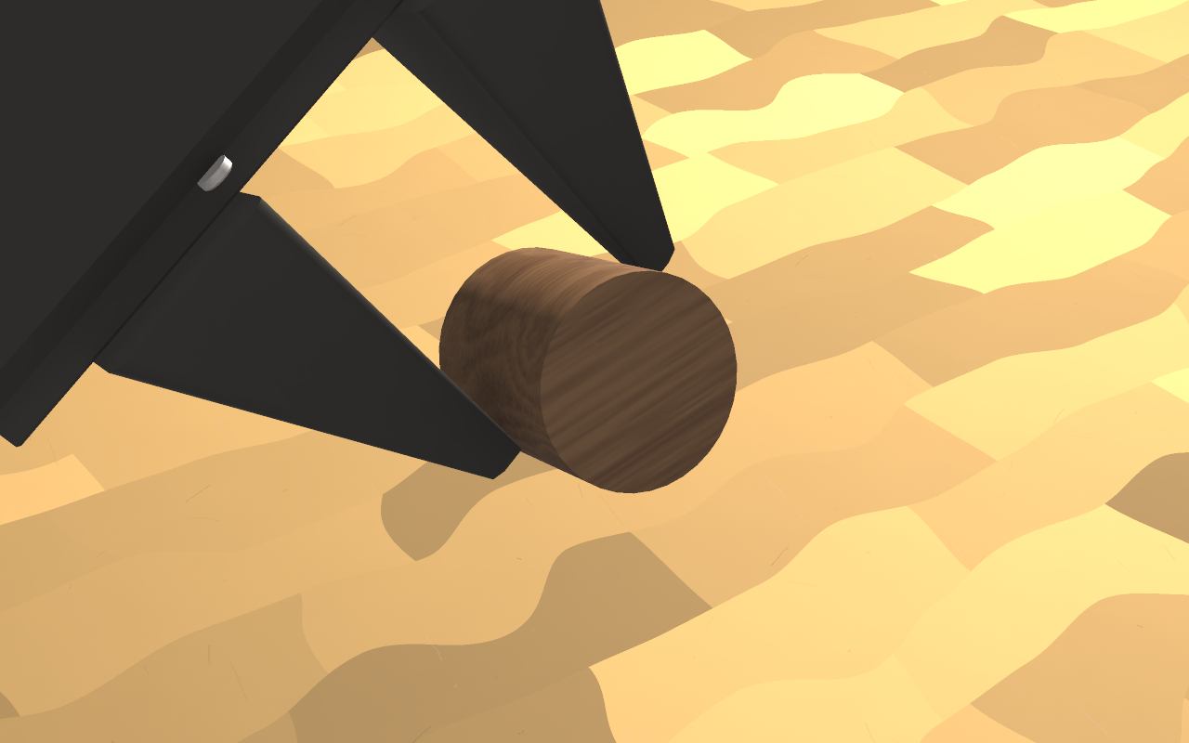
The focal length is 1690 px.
Q1. Is the distance from the camera to pixel x=712, y=252 smaller than the distance from the camera to the cylinder at x=594, y=364?
A1. no

Q2. Is pixel x=696, y=474 in front of pixel x=73, y=88, as seen from the camera?
A2. no

Q3. Give me the depth of pixel x=255, y=678. (in centimetres) No need to be exact.
A3. 70cm

Q4. Looking at this photo, is pixel x=1113, y=412 or pixel x=294, y=658 farther from where the picture was taken?
A4. pixel x=1113, y=412

Q5. how far is pixel x=294, y=658 from pixel x=544, y=58 in real life
(in centimetres) No need to be exact.
A5. 52cm

Q6. Estimate depth: pixel x=544, y=58. (in centimetres) No need to be exact.
A6. 23cm

Q7. What distance is there between the cylinder at x=594, y=364 and pixel x=712, y=252 in centimetres? No need to be exact.
A7. 79cm

